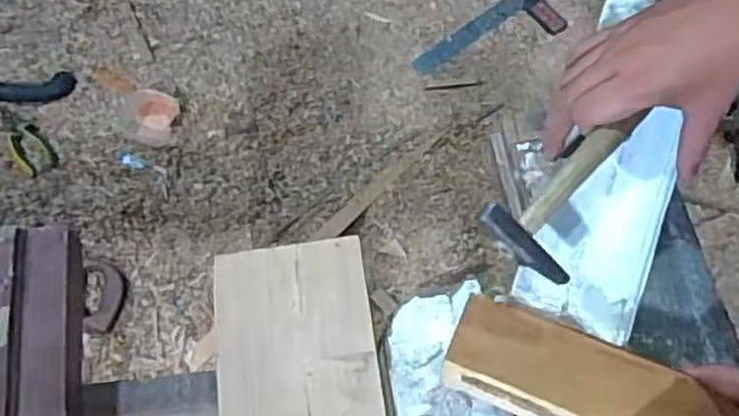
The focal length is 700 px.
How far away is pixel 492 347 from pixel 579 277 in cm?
8.2

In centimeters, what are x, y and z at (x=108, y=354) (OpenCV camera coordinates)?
(-39.8, 22.3, 110.2)

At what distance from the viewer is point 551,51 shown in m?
1.345

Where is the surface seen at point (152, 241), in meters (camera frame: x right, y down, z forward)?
(-0.355, 0.054, 1.181)

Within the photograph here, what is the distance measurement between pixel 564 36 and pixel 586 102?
0.960 metres

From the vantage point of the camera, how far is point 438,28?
1.380 meters

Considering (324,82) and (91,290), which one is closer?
(91,290)

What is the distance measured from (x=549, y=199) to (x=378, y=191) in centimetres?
75.3

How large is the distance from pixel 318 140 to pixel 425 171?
203mm

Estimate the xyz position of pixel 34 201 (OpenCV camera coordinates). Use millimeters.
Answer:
(-551, -11, 1195)

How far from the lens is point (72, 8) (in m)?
1.425

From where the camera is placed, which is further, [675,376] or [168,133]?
[168,133]

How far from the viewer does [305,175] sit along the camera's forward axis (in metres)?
1.231

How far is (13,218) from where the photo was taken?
117.8 cm

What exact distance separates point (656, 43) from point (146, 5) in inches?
46.62

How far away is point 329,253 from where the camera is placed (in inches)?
22.35

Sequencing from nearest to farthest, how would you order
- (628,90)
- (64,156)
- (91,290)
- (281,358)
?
(628,90) < (281,358) < (91,290) < (64,156)

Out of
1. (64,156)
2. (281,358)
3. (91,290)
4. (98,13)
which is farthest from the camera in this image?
(98,13)

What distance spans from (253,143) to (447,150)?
0.344 metres

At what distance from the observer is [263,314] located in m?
0.548

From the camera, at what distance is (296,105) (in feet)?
4.264

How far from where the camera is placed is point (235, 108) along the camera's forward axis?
1.298m

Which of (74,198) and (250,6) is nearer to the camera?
(74,198)
